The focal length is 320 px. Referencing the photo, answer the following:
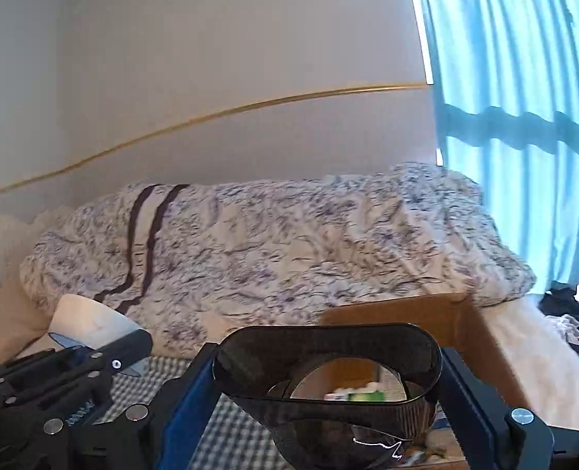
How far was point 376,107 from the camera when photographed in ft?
3.92

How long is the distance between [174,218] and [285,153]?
22.13 inches

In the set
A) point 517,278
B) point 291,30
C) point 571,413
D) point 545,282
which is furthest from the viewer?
point 545,282

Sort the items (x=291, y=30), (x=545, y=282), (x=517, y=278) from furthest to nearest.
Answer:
1. (x=545, y=282)
2. (x=291, y=30)
3. (x=517, y=278)

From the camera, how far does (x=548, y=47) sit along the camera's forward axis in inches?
36.86

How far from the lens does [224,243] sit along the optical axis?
914 mm

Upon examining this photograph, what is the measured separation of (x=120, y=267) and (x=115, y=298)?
8.56 inches

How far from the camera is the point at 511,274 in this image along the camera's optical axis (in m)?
0.55

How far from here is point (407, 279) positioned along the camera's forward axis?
578 mm

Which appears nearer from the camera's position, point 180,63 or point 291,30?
point 291,30

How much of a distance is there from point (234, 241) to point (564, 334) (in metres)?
1.47

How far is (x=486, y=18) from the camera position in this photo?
998 mm

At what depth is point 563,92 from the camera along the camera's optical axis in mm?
985

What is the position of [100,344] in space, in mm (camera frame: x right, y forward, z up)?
(-122, 170, -65)

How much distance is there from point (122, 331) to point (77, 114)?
1.95 meters

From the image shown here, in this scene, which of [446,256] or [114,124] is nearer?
[446,256]

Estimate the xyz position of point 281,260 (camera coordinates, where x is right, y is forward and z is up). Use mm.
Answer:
(-19, 783, -63)

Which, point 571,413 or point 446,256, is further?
point 446,256

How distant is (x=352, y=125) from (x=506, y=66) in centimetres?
78.3

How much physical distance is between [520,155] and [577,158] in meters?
0.35

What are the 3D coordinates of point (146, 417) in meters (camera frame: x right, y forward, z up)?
(-0.039, 0.068, -0.046)

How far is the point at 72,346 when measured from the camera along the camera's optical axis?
0.550ft

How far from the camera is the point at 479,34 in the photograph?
103.7 centimetres
